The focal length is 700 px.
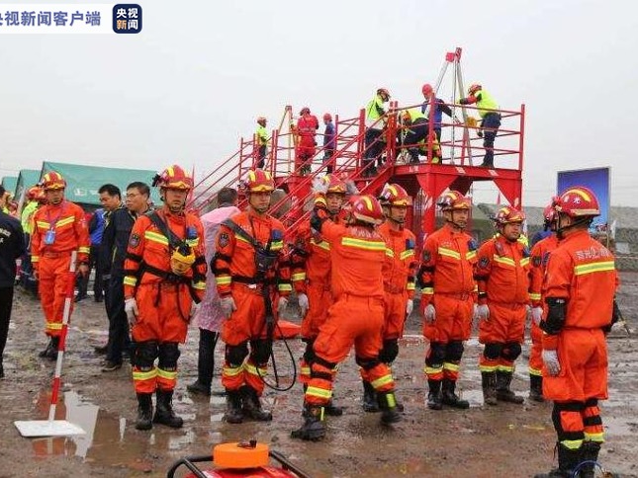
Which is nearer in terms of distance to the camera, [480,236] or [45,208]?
[45,208]

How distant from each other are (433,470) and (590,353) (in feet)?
4.80

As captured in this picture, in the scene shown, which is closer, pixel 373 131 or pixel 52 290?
pixel 52 290

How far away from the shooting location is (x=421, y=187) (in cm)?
1385

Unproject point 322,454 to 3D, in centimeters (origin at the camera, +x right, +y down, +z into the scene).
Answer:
(3, 172, 561)

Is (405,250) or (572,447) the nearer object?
(572,447)

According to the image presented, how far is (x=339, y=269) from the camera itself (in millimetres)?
6197

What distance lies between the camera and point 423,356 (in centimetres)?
1028

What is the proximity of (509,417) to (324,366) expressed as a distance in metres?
2.26

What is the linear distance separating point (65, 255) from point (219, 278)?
310cm

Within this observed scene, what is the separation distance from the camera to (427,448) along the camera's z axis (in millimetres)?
5879

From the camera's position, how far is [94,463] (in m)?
5.15

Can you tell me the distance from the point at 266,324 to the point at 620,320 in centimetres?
978

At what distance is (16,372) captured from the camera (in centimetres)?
813

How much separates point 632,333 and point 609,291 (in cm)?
938

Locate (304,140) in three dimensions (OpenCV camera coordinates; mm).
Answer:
(-389, -2590, 18550)

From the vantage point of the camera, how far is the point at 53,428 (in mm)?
5839

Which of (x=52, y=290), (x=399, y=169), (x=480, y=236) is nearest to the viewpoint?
(x=52, y=290)

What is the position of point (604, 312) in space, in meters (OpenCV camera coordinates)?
(2.07, 0.53, 5.05)

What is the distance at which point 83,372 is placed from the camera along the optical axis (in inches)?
326

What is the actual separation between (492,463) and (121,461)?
9.34 feet

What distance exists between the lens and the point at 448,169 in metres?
13.8

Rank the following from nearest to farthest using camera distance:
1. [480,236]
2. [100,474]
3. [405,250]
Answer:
1. [100,474]
2. [405,250]
3. [480,236]
